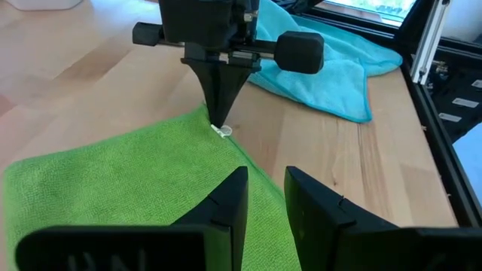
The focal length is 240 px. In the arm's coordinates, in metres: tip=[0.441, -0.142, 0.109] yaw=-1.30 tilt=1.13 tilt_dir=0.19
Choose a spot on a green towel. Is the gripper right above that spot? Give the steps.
Green towel: pixel (131, 180)
Going straight down, the gripper lands at: (233, 261)
Error right in the image ≈ -0.094 m
Error up in the image ≈ 0.064 m
Image right, in the arm's axes = (cos(yaw), sin(yaw)) = (cos(-1.30), sin(-1.30)) = (0.267, -0.964)
Image up, in the arm's axes = (-sin(yaw), cos(yaw)) = (0.964, 0.267)
Move = error right × image right + error up × image up = -0.094 × (0.267, -0.964) + 0.064 × (0.964, 0.267) = (0.037, 0.108) m
Target = tip + move = (0.441, -0.142) + (0.037, 0.108) = (0.478, -0.034) m
Distance to move = √(0.037² + 0.108²) = 0.114 m
Lined up (within 0.02 m)? 0.114 ≥ 0.02, so no
